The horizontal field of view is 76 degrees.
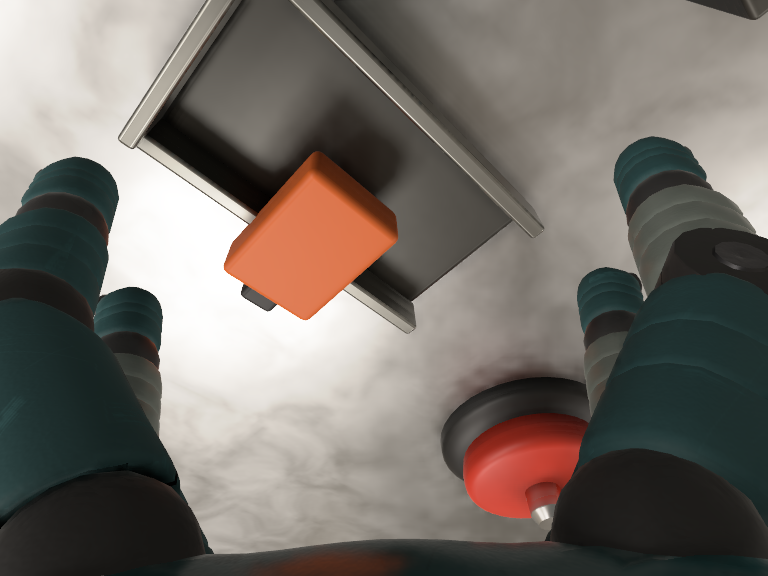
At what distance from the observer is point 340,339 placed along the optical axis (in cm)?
35.4

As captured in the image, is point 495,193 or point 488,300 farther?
point 488,300

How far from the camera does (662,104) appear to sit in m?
0.257

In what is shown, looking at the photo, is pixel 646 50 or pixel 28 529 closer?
pixel 28 529

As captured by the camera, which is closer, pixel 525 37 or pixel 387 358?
pixel 525 37

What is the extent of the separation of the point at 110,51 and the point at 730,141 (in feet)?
1.068

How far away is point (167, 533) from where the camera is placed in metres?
0.045

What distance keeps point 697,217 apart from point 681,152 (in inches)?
1.24

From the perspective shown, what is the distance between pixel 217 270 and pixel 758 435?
0.989 ft

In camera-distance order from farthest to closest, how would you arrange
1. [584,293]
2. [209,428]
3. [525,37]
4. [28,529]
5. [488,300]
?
[209,428], [488,300], [525,37], [584,293], [28,529]

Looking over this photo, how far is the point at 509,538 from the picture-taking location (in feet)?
1.833

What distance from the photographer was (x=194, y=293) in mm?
323

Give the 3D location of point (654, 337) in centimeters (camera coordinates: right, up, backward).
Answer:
(3.4, -0.6, -6.1)

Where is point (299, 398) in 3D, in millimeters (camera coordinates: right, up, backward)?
(-68, -89, -393)

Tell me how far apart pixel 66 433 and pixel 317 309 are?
214 millimetres

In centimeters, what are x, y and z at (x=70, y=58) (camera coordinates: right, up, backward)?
(-14.9, 10.9, -23.3)

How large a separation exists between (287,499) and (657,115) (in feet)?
1.473

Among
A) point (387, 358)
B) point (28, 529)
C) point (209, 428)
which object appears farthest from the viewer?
point (209, 428)

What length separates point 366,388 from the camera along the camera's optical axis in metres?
0.388

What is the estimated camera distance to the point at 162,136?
229mm

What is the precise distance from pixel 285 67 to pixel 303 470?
358 millimetres

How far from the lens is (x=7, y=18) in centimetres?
22.1

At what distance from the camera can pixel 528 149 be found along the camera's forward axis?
27.0 cm
